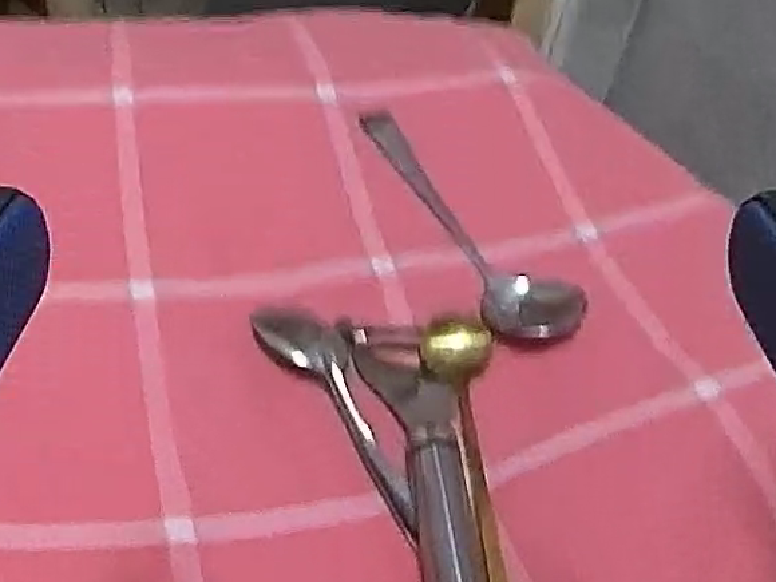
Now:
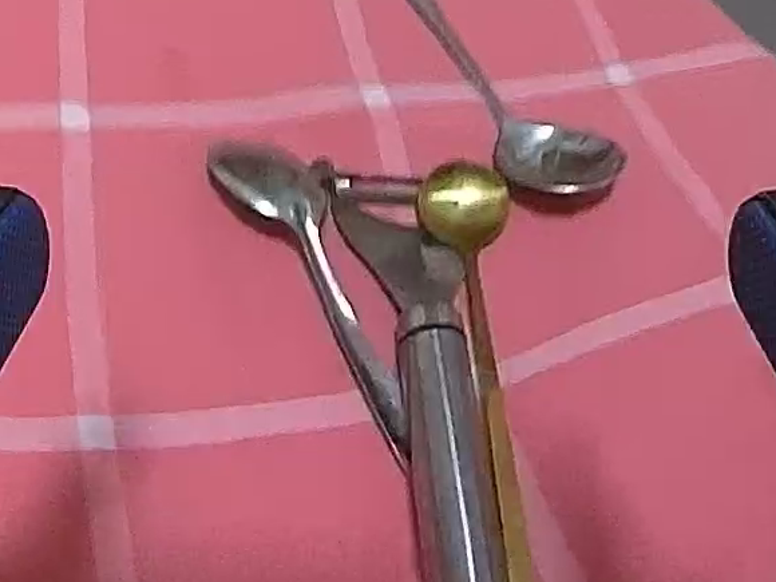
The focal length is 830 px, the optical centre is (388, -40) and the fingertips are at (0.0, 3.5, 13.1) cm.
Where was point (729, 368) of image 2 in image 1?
[680, 459]
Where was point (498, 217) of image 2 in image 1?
[484, 356]
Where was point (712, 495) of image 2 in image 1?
[664, 560]
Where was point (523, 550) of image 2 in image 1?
out of view
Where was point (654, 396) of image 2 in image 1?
[614, 487]
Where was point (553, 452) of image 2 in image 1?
[530, 535]
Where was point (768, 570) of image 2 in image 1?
out of view
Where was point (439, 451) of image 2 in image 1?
[439, 531]
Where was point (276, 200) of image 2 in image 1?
[308, 351]
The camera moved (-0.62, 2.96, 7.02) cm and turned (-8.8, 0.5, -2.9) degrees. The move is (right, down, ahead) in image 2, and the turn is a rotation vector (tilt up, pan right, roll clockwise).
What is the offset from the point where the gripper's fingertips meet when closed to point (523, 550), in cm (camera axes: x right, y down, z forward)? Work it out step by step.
In image 1: out of view, so can't triangulate
Depth ≈ 16.1 cm
Right of the camera ≈ 3.3 cm
Down from the camera ≈ 14.2 cm
From the fingertips = (right, down, depth) - fingertips = (3.3, 14.2, 16.1) - (0.0, 3.5, 13.1) = (3.3, 10.7, 3.0) cm
Would the fingertips close on that exact spot? no
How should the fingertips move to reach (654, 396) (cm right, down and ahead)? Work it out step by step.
In image 1: (614, 487)
Lens distortion: large, but it has little effect on this depth
Corrected for the turn = (614, 487) rotated by (8.8, -0.5, 2.9) degrees = (567, 331)
Shift in x = 567 - 654 = -87 px
Pixels from centre = 567 - 388 = 179 px
Depth = (focal length · move right - pixels from centre · move ahead) / shift = (830 · (-0.62) - 179 · 7.02) / (-87) = (-514.6 - 1256.58) / (-87) = -1771.18 / (-87) = 20.4 cm
Right of the camera ≈ 7.6 cm
Down from the camera ≈ 12.4 cm
From the fingertips = (right, down, depth) - fingertips = (7.6, 12.4, 20.4) - (0.0, 3.5, 13.1) = (7.6, 8.9, 7.3) cm
Would the fingertips close on that exact spot? no
